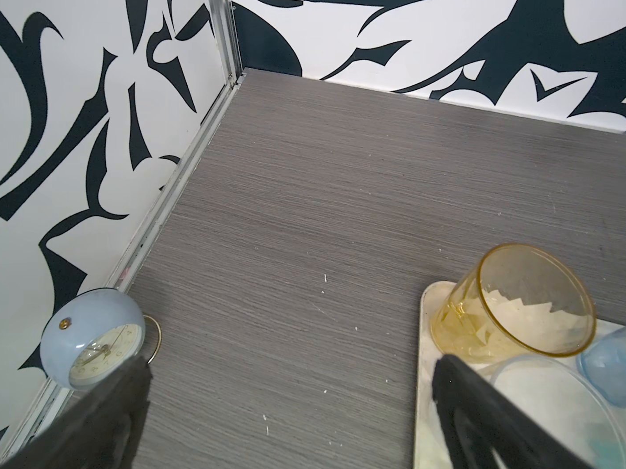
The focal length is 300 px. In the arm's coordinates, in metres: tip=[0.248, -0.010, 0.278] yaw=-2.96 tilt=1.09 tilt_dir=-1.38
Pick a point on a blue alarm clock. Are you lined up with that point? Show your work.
Blue alarm clock: at (92, 341)
Going straight down, the gripper lands at: (285, 415)
Error right in the image ≈ -0.177 m
Error up in the image ≈ 0.050 m
Image right, in the arm's axes = (cos(yaw), sin(yaw)) = (cos(-2.96), sin(-2.96)) = (-0.984, -0.181)
Image up, in the arm's axes = (-sin(yaw), cos(yaw)) = (0.181, -0.984)
Move = error right × image right + error up × image up = -0.177 × (-0.984, -0.181) + 0.050 × (0.181, -0.984) = (0.183, -0.017) m
Goal = tip + move = (0.248, -0.010) + (0.183, -0.017) = (0.431, -0.027) m
Length of the move = √(0.183² + (-0.017)²) = 0.184 m
Lined up (within 0.02 m)? 0.184 ≥ 0.02, so no
